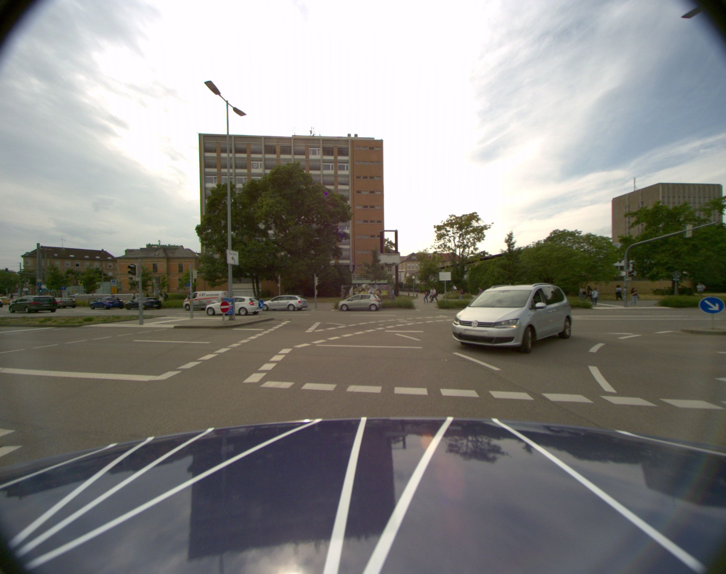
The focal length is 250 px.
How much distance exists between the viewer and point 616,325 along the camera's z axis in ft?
38.1

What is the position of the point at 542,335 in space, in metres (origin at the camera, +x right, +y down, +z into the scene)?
(4.66, 1.20, 6.66)

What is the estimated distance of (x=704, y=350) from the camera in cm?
677

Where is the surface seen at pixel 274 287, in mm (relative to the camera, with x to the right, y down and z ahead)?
(-17029, -368, 48214)

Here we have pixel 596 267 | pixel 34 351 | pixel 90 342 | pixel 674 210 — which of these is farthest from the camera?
pixel 674 210

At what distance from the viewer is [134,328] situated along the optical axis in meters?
13.1

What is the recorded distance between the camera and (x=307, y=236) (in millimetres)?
33415

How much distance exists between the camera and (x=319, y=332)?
10.8 m

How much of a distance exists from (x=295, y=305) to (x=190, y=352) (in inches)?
610

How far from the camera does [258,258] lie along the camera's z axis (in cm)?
3048

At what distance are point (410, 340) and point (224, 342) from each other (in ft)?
20.9

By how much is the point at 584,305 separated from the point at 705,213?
25.0 meters

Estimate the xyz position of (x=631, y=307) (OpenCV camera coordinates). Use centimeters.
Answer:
(2249, 150, 2145)

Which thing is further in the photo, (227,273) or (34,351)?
(227,273)

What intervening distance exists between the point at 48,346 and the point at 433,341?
12958 mm

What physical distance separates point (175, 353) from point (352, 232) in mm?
56805

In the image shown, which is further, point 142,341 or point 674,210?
point 674,210

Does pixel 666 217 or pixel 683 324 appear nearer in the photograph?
pixel 683 324

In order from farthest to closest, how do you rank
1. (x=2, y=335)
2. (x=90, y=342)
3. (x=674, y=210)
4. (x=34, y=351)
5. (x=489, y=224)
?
(x=489, y=224) → (x=674, y=210) → (x=2, y=335) → (x=90, y=342) → (x=34, y=351)

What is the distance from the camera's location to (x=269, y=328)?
12.4 m

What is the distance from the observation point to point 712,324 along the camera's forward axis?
1146cm

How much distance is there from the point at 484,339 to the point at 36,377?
9.77m

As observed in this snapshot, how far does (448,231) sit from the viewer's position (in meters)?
52.6
